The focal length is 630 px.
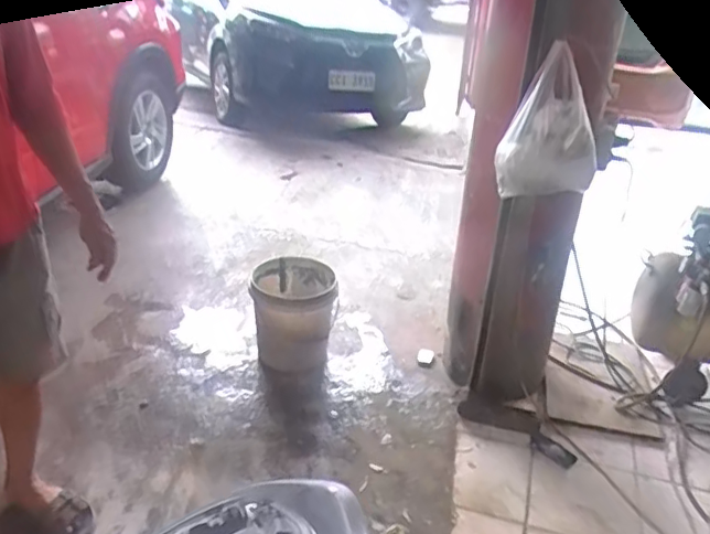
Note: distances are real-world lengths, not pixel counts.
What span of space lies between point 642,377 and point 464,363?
0.744m

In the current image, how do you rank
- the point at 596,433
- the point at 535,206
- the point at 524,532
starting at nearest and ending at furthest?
1. the point at 524,532
2. the point at 535,206
3. the point at 596,433

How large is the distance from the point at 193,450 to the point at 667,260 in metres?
1.859

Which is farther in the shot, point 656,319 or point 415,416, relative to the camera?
point 656,319

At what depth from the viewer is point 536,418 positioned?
215.2 cm

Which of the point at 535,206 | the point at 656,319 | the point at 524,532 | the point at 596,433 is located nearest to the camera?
the point at 524,532

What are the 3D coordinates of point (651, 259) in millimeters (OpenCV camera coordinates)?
(1136, -27, 2421)

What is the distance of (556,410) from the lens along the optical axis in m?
2.224

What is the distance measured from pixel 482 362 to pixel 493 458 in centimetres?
34.8

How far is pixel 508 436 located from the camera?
208.4cm

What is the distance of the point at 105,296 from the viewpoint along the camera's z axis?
8.715 ft

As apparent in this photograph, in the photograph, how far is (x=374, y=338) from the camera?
2.629m

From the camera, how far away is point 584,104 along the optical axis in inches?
67.51

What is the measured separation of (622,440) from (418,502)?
81.1cm

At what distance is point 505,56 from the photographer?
185.8 centimetres

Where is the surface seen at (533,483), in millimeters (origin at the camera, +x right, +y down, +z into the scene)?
(542, 660, 1921)

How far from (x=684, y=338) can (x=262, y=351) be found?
1.528 meters

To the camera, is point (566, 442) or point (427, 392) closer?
point (566, 442)

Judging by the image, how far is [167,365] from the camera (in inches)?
94.75

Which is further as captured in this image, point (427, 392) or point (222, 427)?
point (427, 392)

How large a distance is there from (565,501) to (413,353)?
0.839 m

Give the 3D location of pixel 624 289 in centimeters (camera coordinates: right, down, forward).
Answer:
(107.1, 9.0, 250.7)

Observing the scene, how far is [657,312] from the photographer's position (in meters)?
2.513
